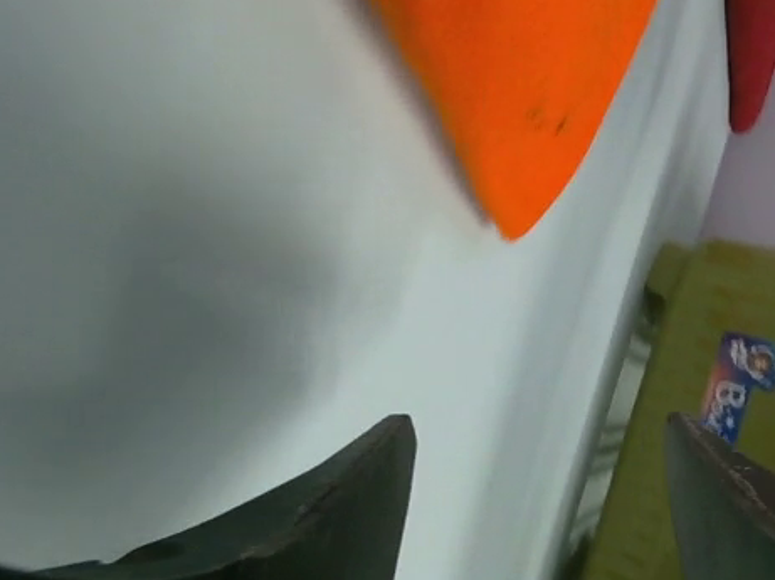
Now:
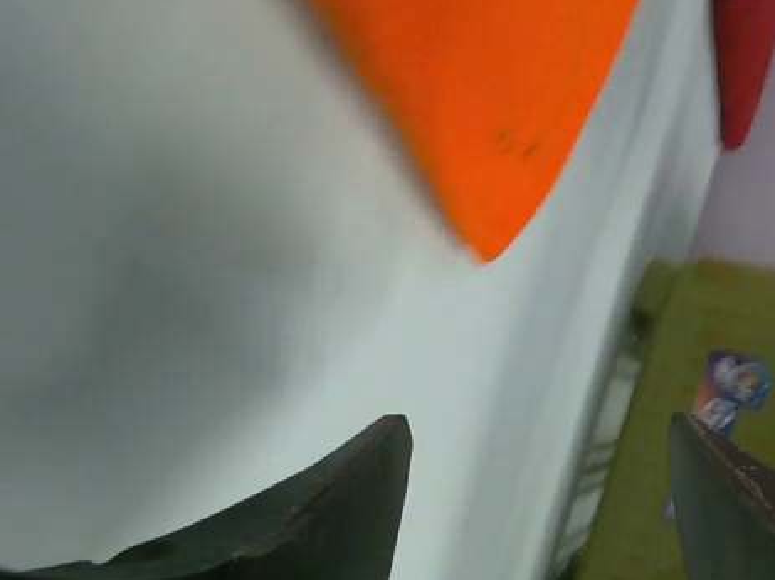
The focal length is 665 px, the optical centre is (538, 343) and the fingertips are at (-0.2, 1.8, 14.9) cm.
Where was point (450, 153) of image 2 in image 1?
[482, 129]
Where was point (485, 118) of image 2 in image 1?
[515, 94]
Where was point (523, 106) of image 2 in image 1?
[552, 82]
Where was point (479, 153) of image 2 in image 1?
[511, 129]
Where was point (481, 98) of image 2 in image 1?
[513, 74]
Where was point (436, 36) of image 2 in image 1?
[472, 11]
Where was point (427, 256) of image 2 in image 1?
[454, 235]
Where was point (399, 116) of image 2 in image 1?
[436, 91]
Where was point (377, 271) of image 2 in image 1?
[407, 250]
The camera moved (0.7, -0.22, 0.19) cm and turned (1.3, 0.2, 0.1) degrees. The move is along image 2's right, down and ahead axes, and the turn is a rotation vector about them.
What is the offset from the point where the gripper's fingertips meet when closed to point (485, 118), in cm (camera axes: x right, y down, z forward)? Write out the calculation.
Match in image 1: (515, 94)
Lens distortion: small
Corrected for the turn = (515, 94) rotated by (-1.3, -0.2, -0.1) degrees = (512, 111)
Parallax in x = 512 − 485 = 27 px
Pixels from centre = 512 − 538 = -26 px
Depth = (focal length × move right − pixels from centre × move ahead) ÷ parallax = (665 × 0.7 − (-26) × 0.19) ÷ 27 = (465.5 − (-4.94)) ÷ 27 = 470.44 ÷ 27 = 17.4 cm
Right of the camera = (x − centre x) × depth ÷ focal length = (485 − 538) × 17.4 ÷ 665 = -1.4 cm
Down from the camera = (y − centre y) × depth ÷ focal length = (118 − 343) × 17.4 ÷ 665 = -5.9 cm
From the fingertips = (right, down, depth) − fingertips = (-1.4, -5.9, 17.4) − (-0.2, 1.8, 14.9) = (-1.2, -7.7, 2.5) cm
Between the fingers? no
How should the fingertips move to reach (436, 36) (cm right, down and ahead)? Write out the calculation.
Match in image 1: (472, 11)
Lens distortion: small
Corrected for the turn = (472, 11) rotated by (-1.3, -0.2, -0.1) degrees = (470, 30)
Parallax in x = 470 − 436 = 34 px
Pixels from centre = 470 − 538 = -68 px
Depth = (focal length × move right − pixels from centre × move ahead) ÷ parallax = (665 × 0.7 − (-68) × 0.19) ÷ 34 = (465.5 − (-12.92)) ÷ 34 = 478.42 ÷ 34 = 14.1 cm
Right of the camera = (x − centre x) × depth ÷ focal length = (436 − 538) × 14.1 ÷ 665 = -2.2 cm
Down from the camera = (y − centre y) × depth ÷ focal length = (36 − 343) × 14.1 ÷ 665 = -6.5 cm
From the fingertips = (right, down, depth) − fingertips = (-2.2, -6.5, 14.1) − (-0.2, 1.8, 14.9) = (-2.0, -8.3, -0.8) cm
Between the fingers? no
